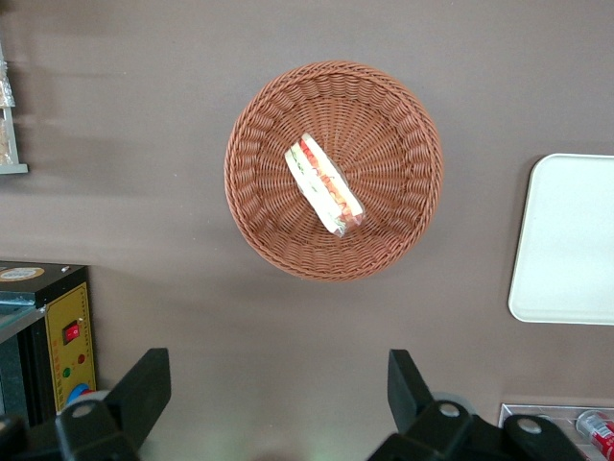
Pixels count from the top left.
Going 80 cm along the direction the fingers point: short of the sandwich still?
Nope
Is the basket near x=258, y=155 on the gripper's right or left side?
Left
Estimate how much forward motion is left before the fingertips draw even with the basket. Answer in centimetres.
39.6 cm
